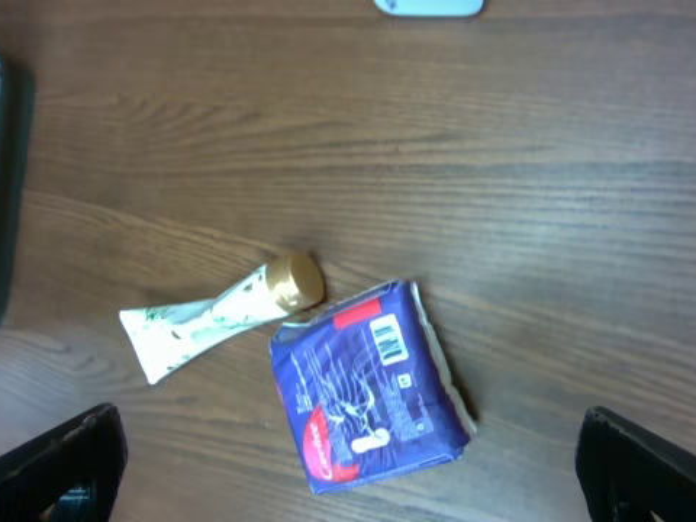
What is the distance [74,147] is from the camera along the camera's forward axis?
1.754 ft

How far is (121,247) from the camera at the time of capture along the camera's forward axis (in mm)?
504

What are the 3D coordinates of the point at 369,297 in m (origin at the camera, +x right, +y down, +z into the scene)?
(0.015, 0.027, 0.344)

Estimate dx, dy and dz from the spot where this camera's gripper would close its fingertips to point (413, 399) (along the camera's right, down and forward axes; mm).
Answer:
(46, 61, 230)

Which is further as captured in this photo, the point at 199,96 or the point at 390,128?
the point at 199,96

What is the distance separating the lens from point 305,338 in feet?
1.162

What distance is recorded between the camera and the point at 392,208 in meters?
0.393

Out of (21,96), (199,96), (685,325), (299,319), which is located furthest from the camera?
(21,96)

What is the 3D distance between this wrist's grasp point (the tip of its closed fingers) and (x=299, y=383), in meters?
0.269

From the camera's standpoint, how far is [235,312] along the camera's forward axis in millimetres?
388

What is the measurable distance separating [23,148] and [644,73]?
2.110 ft

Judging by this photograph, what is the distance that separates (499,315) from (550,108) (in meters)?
0.160

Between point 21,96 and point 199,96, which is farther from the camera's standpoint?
point 21,96

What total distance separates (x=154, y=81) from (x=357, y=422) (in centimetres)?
40.3

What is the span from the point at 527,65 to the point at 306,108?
0.616 ft

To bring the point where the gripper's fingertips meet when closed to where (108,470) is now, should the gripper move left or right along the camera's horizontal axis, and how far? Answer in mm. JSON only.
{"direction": "left", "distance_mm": 46}

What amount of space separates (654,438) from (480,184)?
30.8 centimetres

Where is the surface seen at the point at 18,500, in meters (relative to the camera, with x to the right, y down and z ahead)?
(-0.046, 0.034, 0.066)

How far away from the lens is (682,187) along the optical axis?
0.317 metres

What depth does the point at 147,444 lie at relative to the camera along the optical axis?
48.4 centimetres

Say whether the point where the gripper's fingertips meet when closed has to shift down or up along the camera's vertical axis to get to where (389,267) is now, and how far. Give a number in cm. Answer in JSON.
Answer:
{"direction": "up", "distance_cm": 2.9}

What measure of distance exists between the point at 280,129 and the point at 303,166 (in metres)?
0.044

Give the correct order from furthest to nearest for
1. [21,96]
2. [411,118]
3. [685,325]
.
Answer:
[21,96] → [411,118] → [685,325]

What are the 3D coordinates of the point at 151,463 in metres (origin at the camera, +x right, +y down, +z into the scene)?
(-0.202, 0.208, 0.481)

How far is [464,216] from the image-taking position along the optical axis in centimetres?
37.0

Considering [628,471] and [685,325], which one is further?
[685,325]

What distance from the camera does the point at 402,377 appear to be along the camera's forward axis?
327 mm
